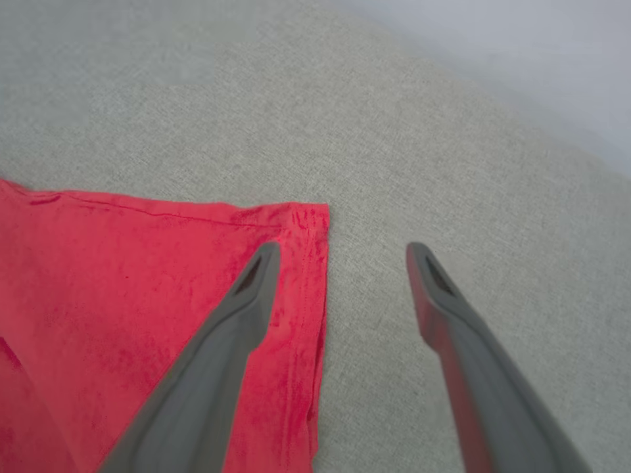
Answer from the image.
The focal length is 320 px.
**Question:** What's the depth of the garment near [117, 296] in this frame? Answer in millimetres.
**Answer:** 225 mm

**Question:** Estimate the camera's range to the spot at pixel [283, 185]. Answer in millimetres.
**Answer:** 253 mm

**Question:** When you look at this photo, can you tell me which of the two, the spot at pixel [254, 295] or the spot at pixel [303, 104], is positioned farther away from the camera that took it?
**Answer:** The spot at pixel [303, 104]

**Question:** Estimate the camera's range to the spot at pixel [186, 313]. Answer in millimetres.
**Answer:** 224 mm

**Question:** Roughly how far is the garment near [117, 296] from the spot at pixel [371, 100] in the actual scene? Answer in millimetres.
**Answer:** 253 mm

